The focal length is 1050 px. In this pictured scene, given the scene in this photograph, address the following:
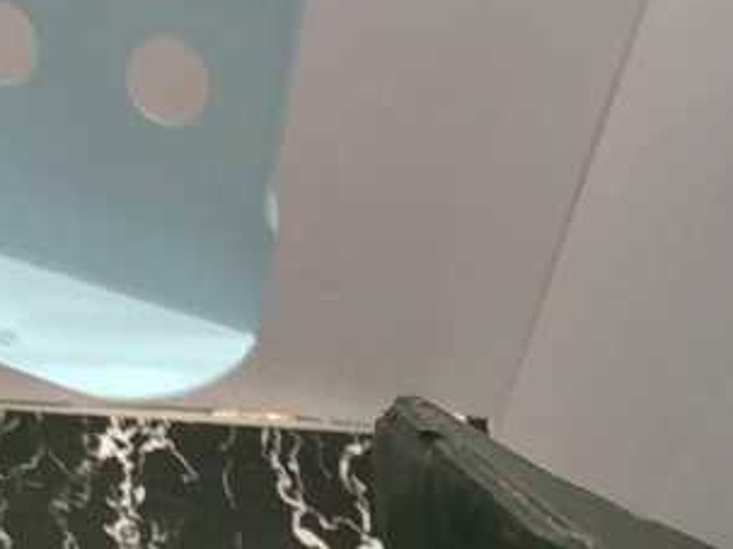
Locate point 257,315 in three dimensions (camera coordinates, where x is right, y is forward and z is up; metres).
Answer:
(-0.027, 0.252, -0.010)

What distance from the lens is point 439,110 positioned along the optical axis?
2.459 ft

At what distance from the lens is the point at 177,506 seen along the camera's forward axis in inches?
30.40

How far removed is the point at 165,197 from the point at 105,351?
0.128ft

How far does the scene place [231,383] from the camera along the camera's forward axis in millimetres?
864

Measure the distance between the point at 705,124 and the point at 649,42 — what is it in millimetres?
96

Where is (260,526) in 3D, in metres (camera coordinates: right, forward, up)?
(-0.080, 0.775, -0.186)

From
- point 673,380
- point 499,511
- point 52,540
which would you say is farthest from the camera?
point 52,540

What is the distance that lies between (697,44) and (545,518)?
1.943ft

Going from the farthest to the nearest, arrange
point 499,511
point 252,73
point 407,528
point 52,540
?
point 52,540 → point 252,73 → point 407,528 → point 499,511

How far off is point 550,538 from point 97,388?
0.500 feet

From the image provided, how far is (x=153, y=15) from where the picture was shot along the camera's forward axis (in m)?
0.223

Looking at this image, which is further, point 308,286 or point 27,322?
point 308,286

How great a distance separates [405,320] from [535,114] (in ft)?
0.628

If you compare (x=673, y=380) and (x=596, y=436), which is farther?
(x=596, y=436)

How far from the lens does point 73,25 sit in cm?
22.8

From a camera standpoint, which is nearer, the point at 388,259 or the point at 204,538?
the point at 204,538

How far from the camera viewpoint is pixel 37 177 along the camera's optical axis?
0.814ft

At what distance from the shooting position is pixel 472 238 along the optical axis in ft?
2.672

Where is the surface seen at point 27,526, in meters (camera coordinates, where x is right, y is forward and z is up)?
(-0.243, 0.727, -0.183)

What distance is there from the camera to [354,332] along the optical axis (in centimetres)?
85.6

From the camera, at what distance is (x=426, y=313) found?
85.1 centimetres

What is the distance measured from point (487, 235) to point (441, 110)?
0.113 meters
